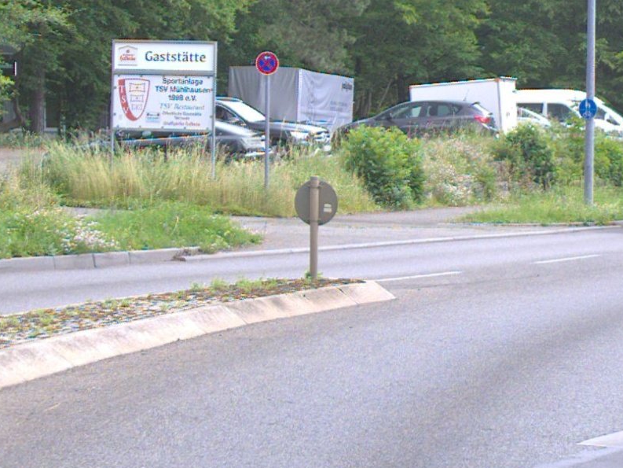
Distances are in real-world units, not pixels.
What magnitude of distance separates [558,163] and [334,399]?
50.3 meters

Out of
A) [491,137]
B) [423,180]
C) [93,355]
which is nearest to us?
[93,355]

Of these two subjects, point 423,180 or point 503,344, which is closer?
point 503,344

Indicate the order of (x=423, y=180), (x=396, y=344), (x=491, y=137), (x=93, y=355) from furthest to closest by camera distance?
(x=491, y=137)
(x=423, y=180)
(x=396, y=344)
(x=93, y=355)

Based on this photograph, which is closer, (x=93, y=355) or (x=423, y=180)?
(x=93, y=355)

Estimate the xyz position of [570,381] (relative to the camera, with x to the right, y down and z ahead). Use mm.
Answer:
(1692, 952, 17578)

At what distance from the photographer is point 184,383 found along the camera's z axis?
16.2m

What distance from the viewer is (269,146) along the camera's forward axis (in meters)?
51.9

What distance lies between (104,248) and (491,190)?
29664 mm

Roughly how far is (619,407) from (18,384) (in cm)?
350

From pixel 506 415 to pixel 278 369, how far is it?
9.23 ft

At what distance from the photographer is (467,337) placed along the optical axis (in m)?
20.7

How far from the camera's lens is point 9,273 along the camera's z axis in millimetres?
27335

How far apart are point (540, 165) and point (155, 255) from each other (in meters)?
34.0

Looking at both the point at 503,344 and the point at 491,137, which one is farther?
the point at 491,137

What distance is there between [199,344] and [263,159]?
3265 centimetres

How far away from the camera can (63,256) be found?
28817 mm

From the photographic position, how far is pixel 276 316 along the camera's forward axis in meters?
21.1

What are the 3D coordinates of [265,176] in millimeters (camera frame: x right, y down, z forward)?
(-866, -1062, 50135)

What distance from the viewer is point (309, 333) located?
20551 mm

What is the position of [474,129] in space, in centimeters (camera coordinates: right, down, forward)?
(420, -267, 6913)

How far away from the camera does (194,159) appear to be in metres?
51.0

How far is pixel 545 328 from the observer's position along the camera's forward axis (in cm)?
2247
